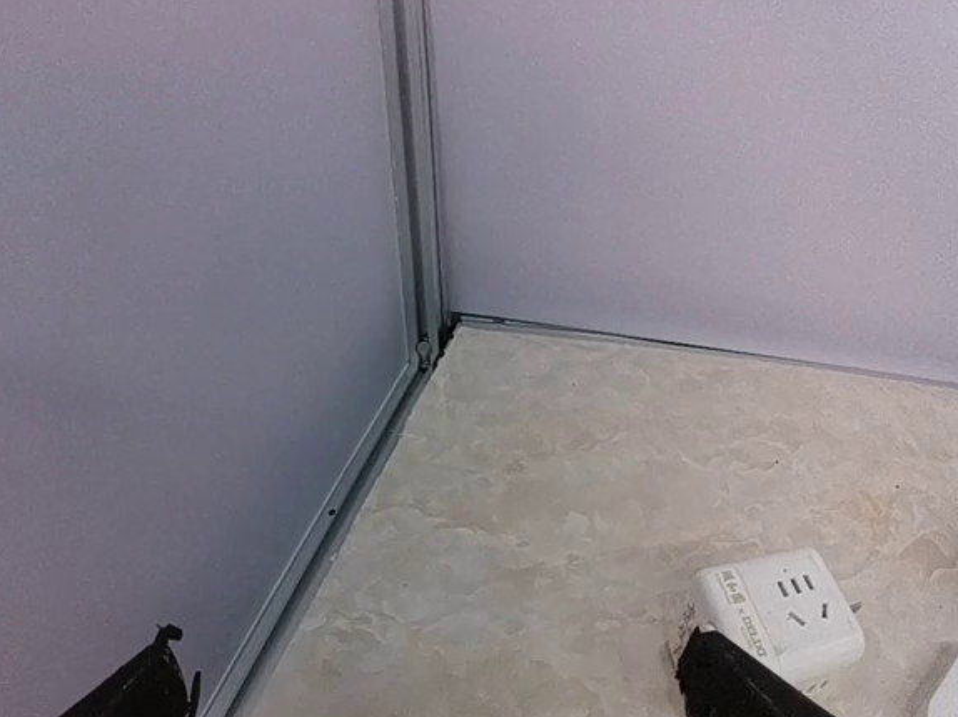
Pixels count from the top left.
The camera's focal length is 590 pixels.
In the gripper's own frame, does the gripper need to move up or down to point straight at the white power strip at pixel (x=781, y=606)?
down
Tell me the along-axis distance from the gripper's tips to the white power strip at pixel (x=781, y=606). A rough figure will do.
approximately 6 centimeters
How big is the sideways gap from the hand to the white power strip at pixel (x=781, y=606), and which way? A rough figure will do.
right 13 centimeters
